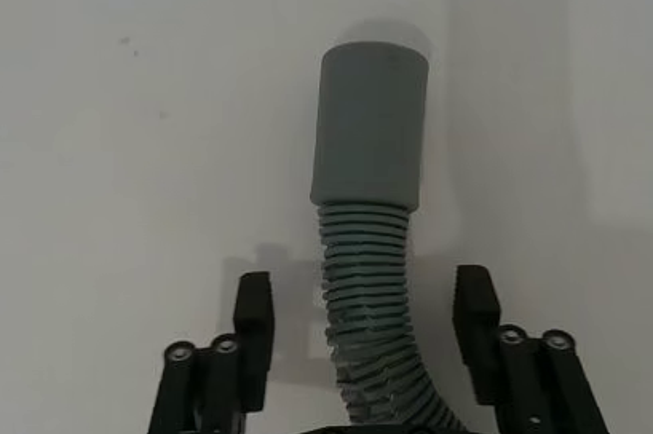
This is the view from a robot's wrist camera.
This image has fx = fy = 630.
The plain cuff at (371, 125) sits 0.139 m from the camera.
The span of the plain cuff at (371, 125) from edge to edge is 0.025 m.
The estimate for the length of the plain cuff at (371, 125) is 0.036 m.
